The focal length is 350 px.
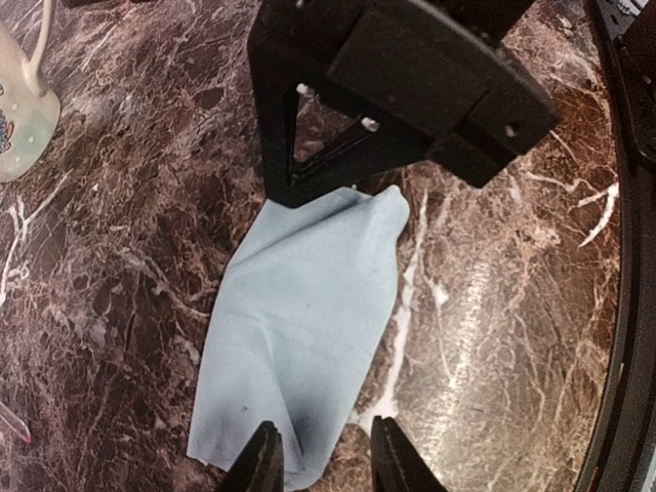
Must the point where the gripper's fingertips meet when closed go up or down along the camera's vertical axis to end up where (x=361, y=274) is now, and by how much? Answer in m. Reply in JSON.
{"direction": "up", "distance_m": 0.043}

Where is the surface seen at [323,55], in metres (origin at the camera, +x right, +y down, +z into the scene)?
(0.001, -0.047, 0.078)

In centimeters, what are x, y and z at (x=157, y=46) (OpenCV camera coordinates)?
(-10.7, -13.3, 19.1)

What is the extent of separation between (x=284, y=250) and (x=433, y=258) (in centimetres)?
6.3

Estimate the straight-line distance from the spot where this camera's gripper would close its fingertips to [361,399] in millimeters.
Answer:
43

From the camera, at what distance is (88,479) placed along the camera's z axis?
12.2 centimetres

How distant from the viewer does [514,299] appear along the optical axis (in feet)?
0.459

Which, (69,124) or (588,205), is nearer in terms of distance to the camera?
(588,205)

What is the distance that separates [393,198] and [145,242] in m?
0.115

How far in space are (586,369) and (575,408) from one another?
20 mm

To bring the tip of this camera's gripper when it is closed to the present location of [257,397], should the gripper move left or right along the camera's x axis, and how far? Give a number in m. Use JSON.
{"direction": "left", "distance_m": 0.027}

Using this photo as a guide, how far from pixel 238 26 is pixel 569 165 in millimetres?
215

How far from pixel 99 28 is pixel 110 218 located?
7.07 inches

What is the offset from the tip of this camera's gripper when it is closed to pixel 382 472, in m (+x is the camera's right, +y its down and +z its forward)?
(0.015, 0.006, -0.012)

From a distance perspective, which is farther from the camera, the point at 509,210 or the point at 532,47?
the point at 532,47

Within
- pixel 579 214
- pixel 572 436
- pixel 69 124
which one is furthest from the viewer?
pixel 69 124

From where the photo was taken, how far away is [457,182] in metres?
0.155

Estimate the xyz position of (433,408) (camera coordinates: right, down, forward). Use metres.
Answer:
(0.047, 0.066, 0.130)

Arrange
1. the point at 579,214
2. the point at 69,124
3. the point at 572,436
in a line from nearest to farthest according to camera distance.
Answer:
the point at 572,436 → the point at 579,214 → the point at 69,124

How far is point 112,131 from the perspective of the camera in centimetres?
17.3

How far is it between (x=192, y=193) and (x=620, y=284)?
0.226 m

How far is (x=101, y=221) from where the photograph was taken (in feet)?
0.516

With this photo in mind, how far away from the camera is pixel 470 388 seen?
0.131 metres

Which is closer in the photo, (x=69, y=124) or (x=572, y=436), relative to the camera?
(x=572, y=436)

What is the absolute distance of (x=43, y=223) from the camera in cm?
15.9

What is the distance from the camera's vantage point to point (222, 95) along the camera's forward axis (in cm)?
17.4

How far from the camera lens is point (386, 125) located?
9.4 cm
